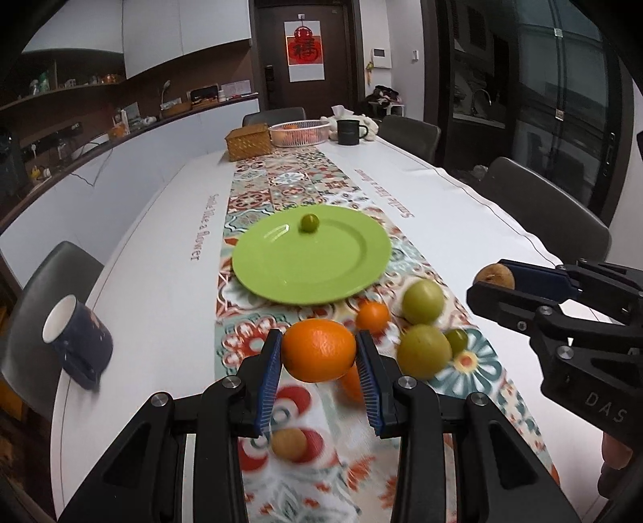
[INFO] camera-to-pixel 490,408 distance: 56 mm.
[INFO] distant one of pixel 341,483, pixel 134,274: Pixel 134,274.
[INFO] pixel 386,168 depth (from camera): 615 mm.
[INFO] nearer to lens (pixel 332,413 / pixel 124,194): Pixel 332,413.
